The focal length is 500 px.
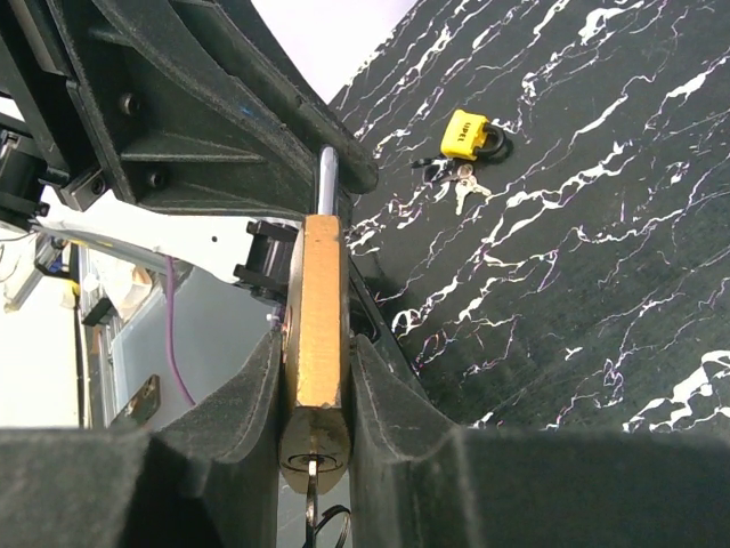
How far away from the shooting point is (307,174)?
15.9 centimetres

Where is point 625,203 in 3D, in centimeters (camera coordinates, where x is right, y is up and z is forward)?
(22.1, 6.0, 44.0)

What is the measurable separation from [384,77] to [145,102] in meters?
0.576

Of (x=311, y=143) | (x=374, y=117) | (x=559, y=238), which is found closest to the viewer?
(x=311, y=143)

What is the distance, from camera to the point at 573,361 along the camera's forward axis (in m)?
0.425

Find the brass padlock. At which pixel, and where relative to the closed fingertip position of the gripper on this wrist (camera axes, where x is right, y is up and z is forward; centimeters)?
(318,285), offset (1.0, 1.6, -3.6)

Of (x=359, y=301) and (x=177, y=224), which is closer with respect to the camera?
(x=177, y=224)

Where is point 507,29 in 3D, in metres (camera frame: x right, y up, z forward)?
(0.160, 0.279, 0.579)

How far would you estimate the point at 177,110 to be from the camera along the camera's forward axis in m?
0.155

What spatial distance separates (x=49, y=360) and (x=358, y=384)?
293.1 centimetres

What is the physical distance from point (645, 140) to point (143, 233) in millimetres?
460

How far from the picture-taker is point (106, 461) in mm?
35

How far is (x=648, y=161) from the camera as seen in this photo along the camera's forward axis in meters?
0.439

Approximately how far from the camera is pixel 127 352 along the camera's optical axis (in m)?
0.892

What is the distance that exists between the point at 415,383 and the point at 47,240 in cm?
111.6

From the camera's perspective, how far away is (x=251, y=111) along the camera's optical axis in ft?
0.486

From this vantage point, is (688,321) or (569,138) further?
(569,138)

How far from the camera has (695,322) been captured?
1.255ft
